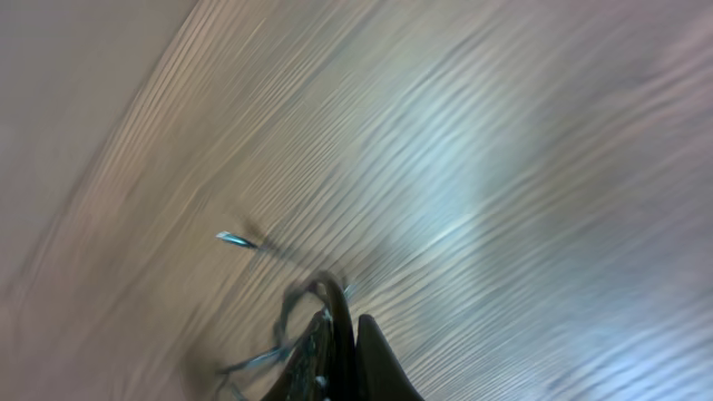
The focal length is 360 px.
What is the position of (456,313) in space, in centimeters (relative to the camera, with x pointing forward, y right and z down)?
(34.8, 9.9, 11.1)

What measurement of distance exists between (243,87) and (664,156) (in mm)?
397

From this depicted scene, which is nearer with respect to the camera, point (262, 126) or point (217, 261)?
point (262, 126)

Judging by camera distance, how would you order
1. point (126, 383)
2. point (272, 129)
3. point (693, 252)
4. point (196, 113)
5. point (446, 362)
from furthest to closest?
point (126, 383) > point (196, 113) > point (272, 129) > point (446, 362) > point (693, 252)

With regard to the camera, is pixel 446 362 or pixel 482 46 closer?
pixel 482 46

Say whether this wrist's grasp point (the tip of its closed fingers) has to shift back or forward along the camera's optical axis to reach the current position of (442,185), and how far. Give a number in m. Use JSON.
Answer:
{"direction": "forward", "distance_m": 0.245}

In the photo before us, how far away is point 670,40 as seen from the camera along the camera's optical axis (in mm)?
272

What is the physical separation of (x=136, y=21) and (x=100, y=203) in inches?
9.80

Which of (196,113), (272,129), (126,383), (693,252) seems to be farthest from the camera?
(126,383)

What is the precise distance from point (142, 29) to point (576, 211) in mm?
509

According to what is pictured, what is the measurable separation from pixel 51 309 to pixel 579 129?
0.751m

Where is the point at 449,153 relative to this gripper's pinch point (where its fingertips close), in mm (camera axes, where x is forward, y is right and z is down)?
(240, 89, -77)

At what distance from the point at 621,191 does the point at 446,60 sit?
183 millimetres

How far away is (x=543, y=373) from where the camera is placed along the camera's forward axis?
326 mm

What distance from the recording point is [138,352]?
506 mm

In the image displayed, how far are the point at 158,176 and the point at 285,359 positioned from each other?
27.8 centimetres

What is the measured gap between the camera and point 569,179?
0.304 m

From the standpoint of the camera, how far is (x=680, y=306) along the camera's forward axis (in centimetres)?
28.6

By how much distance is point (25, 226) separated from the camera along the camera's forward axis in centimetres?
52.8

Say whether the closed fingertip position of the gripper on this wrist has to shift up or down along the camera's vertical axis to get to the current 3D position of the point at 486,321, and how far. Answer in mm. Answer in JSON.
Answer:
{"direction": "down", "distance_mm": 81}

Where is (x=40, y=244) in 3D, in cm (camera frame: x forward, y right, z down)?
(55.8, -48.8, 7.2)

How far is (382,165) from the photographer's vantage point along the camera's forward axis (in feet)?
1.175

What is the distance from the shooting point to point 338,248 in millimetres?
383

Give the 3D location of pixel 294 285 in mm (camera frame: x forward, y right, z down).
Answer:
(407, -66, 98)

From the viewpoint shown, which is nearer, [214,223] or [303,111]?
[303,111]

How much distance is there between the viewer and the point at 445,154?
0.337 m

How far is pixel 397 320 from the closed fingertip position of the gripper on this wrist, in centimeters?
29.2
